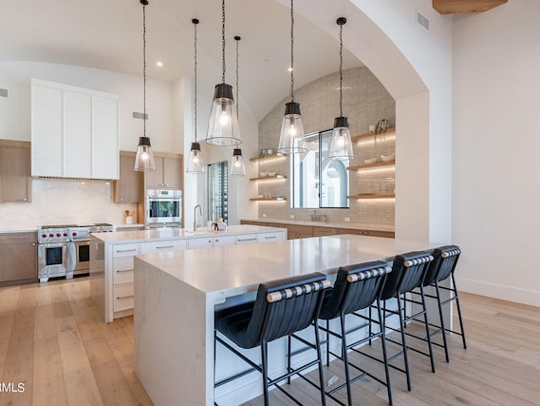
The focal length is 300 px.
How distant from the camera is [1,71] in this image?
504 centimetres

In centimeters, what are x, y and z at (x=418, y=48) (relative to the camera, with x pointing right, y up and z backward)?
(178, 187, -374)

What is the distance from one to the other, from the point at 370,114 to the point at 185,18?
3.38 meters

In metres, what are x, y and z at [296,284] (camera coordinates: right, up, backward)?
(0.13, -0.40, -1.51)

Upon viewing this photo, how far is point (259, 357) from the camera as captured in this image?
7.01ft

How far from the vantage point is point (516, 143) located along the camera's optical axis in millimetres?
4006

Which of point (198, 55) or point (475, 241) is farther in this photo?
point (198, 55)

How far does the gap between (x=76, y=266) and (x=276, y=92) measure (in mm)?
5325

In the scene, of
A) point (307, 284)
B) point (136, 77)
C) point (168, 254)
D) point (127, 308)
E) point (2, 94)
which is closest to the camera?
point (307, 284)

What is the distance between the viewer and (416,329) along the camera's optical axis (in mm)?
3160

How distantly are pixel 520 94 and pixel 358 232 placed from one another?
274cm

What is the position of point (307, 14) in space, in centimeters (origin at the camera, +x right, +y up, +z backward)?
(37, 187, -304)

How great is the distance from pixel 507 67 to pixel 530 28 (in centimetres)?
48

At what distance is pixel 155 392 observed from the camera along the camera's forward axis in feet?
6.38

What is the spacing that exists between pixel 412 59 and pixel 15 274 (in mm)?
6422

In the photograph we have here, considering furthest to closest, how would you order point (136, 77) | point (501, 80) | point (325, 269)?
point (136, 77)
point (501, 80)
point (325, 269)

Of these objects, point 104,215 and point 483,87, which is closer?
point 483,87

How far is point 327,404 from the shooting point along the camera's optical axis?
1.97m

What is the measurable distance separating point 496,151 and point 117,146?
6.14 metres

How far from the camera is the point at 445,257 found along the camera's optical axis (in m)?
2.56

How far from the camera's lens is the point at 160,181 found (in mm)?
6100

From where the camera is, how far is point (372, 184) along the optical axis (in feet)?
17.9

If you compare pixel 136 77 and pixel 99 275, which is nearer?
pixel 99 275
